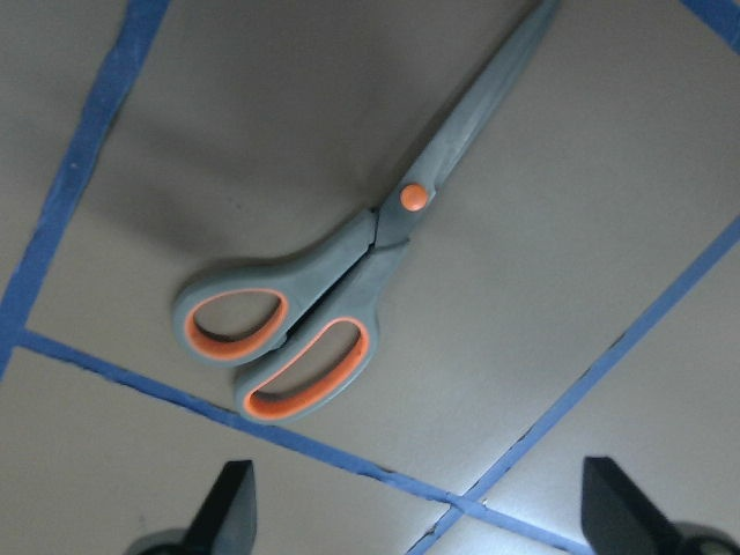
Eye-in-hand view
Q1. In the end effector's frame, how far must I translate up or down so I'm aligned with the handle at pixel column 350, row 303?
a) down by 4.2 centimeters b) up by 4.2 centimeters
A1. b)

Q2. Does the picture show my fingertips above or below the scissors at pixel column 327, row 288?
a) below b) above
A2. a)

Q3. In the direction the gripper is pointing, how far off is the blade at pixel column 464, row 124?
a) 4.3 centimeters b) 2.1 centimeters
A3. a)

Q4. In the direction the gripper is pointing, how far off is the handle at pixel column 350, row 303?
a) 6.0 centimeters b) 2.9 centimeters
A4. a)

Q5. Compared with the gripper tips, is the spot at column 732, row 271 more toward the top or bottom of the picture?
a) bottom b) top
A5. b)

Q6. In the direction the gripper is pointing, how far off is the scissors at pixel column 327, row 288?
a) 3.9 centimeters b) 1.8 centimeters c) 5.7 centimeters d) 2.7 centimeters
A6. c)

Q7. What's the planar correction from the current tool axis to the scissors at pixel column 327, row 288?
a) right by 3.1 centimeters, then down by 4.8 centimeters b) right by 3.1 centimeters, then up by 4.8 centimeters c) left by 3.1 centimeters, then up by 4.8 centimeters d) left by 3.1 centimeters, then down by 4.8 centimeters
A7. c)

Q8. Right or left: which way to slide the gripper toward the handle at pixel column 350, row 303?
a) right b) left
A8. b)

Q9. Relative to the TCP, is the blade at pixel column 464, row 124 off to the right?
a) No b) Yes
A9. b)

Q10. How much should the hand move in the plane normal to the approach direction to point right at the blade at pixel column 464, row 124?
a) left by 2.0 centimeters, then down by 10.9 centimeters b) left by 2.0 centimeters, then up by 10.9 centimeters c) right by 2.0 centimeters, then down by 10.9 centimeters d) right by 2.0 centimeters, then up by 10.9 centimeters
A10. d)

